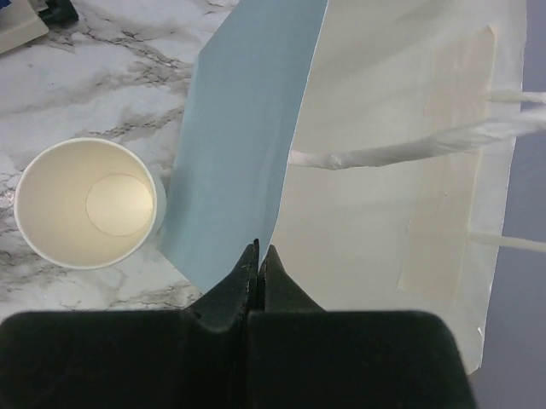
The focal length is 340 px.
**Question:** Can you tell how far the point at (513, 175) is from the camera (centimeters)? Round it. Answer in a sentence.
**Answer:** The depth of the point at (513, 175) is 43 cm.

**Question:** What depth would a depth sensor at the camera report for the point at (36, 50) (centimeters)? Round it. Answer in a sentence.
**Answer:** Measured from the camera, the point at (36, 50) is 36 cm away.

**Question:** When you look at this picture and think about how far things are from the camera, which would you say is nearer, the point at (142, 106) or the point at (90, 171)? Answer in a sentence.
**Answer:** Out of the point at (142, 106) and the point at (90, 171), closest to the camera is the point at (90, 171).

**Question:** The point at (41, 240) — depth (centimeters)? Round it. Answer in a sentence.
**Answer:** The point at (41, 240) has a depth from the camera of 22 cm.

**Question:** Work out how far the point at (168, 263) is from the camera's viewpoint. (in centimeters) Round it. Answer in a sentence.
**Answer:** From the viewpoint of this photo, the point at (168, 263) is 39 cm away.

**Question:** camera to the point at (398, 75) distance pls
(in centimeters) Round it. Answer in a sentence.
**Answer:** From the lens, the point at (398, 75) is about 35 cm away.

